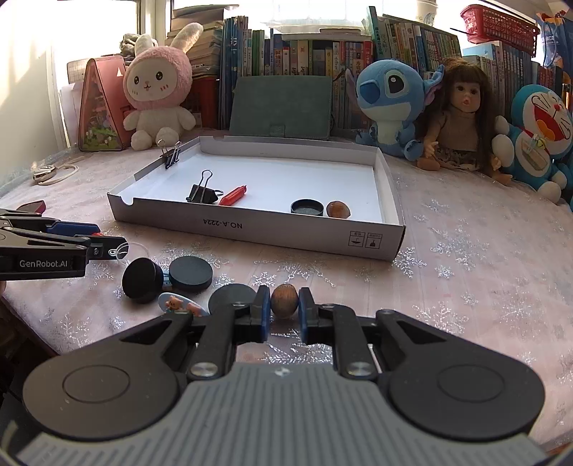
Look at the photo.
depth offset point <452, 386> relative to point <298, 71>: -0.504 metres
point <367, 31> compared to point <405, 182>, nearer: point <405, 182>
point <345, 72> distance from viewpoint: 0.521 metres
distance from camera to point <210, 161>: 0.407 metres
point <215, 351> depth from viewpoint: 0.064 metres
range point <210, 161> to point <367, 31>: 0.477 metres
